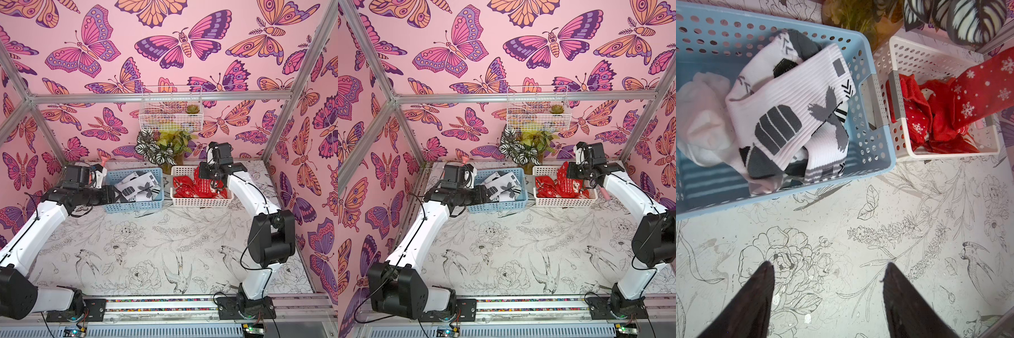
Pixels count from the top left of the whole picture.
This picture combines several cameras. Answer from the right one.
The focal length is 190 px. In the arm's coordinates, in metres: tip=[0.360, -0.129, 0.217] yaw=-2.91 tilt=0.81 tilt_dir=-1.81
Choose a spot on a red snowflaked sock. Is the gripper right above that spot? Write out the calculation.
Red snowflaked sock: pixel (990, 87)
Going straight down, the gripper lands at: (769, 234)
Error right in the picture ≈ 0.307 m
Error up in the picture ≈ 0.212 m
Picture right, in the arm's axes = (cos(yaw), sin(yaw)) = (cos(-2.91), sin(-2.91)) = (-0.973, -0.230)
Picture up, in the arm's axes = (-sin(yaw), cos(yaw)) = (0.230, -0.973)
Move = error right · picture right + error up · picture up = 0.307 · (-0.973, -0.230) + 0.212 · (0.230, -0.973) = (-0.250, -0.277) m
New position = tip + move = (0.360, -0.129) + (-0.250, -0.277) = (0.110, -0.406) m
Length of the move = √((-0.250)² + (-0.277)²) = 0.373 m
Lined up (within 0.02 m)? 0.373 ≥ 0.02, so no
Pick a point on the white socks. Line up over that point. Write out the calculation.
White socks: pixel (785, 111)
Going straight down, the gripper lands at: (769, 234)
Error right in the picture ≈ -0.004 m
Error up in the picture ≈ 0.141 m
Picture right, in the arm's axes = (cos(yaw), sin(yaw)) = (cos(-2.91), sin(-2.91)) = (-0.973, -0.230)
Picture up, in the arm's axes = (-sin(yaw), cos(yaw)) = (0.230, -0.973)
Move = error right · picture right + error up · picture up = -0.004 · (-0.973, -0.230) + 0.141 · (0.230, -0.973) = (0.036, -0.136) m
New position = tip + move = (0.360, -0.129) + (0.036, -0.136) = (0.396, -0.265) m
Length of the move = √(0.036² + (-0.136)²) = 0.141 m
Lined up to begin with (within 0.02 m)? 0.141 ≥ 0.02, so no
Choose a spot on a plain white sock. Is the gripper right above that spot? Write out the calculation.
Plain white sock: pixel (700, 122)
Going straight down, the gripper lands at: (769, 234)
Error right in the picture ≈ -0.089 m
Error up in the picture ≈ 0.118 m
Picture right, in the arm's axes = (cos(yaw), sin(yaw)) = (cos(-2.91), sin(-2.91)) = (-0.973, -0.230)
Picture up, in the arm's axes = (-sin(yaw), cos(yaw)) = (0.230, -0.973)
Move = error right · picture right + error up · picture up = -0.089 · (-0.973, -0.230) + 0.118 · (0.230, -0.973) = (0.114, -0.094) m
New position = tip + move = (0.360, -0.129) + (0.114, -0.094) = (0.474, -0.223) m
Length of the move = √(0.114² + (-0.094)²) = 0.148 m
Lined up (within 0.02 m)? 0.148 ≥ 0.02, so no
